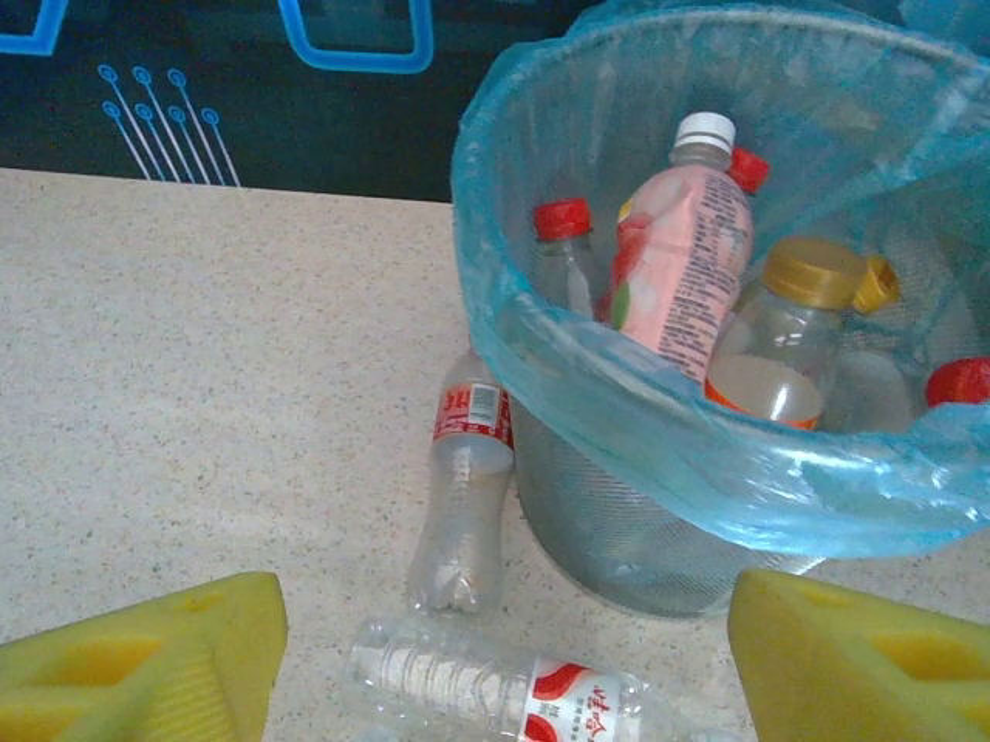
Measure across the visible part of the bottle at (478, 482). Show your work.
True size ≈ 5.7 cm
Edge pixels: (431, 478), (508, 486)
Apparent size = √((508 - 431)² + (486 - 478)²) = 77 px
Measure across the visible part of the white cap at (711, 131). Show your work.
True size ≈ 2.8 cm
Edge pixels: (677, 128), (733, 133)
Apparent size = √((733 - 677)² + (133 - 128)²) = 56 px
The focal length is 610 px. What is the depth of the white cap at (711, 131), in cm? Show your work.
Distance = focal length × true size / apparent size = 610 × 2.8 / 56 = 30.5 cm
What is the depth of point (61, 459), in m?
0.487
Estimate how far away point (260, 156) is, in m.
0.646
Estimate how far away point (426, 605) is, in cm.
38.1
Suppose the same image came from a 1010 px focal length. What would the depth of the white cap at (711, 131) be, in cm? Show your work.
Distance = focal length × true size / apparent size = 1010 × 2.8 / 56 = 50.5 cm
